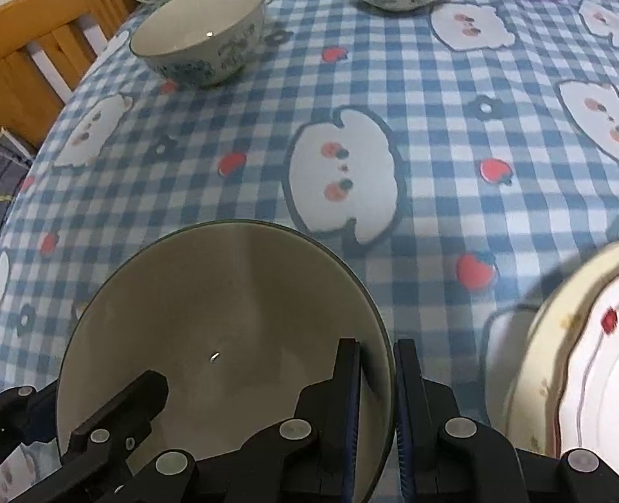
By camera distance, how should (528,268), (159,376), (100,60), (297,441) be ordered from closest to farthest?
(297,441), (159,376), (528,268), (100,60)

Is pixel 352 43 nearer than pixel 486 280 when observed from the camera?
No

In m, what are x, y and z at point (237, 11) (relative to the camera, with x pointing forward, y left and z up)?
(0.319, 0.076, 0.222)

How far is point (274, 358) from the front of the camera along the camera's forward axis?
0.165 m

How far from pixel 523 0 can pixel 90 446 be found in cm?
51.8

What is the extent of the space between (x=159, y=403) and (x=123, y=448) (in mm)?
37

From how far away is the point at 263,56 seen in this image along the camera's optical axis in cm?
34.4

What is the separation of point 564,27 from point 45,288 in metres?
0.550

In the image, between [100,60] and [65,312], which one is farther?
[100,60]

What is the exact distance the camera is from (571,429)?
12.0cm

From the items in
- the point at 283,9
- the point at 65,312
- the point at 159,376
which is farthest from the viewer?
the point at 283,9

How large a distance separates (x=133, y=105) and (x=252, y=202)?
7.93 inches

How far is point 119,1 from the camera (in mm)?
482

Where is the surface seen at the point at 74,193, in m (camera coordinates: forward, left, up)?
(0.312, 0.216, 0.051)

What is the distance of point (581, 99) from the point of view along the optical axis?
0.255 metres

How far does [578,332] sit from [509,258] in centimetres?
7.8

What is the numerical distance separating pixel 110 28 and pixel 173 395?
63.2 cm

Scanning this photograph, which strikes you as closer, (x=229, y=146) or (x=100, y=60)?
(x=229, y=146)

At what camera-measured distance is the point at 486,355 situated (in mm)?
189

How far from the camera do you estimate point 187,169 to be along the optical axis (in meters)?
0.292

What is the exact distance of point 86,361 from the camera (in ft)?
0.450

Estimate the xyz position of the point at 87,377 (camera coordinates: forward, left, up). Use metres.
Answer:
(0.135, 0.091, -0.049)

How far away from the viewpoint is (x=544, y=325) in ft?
0.493
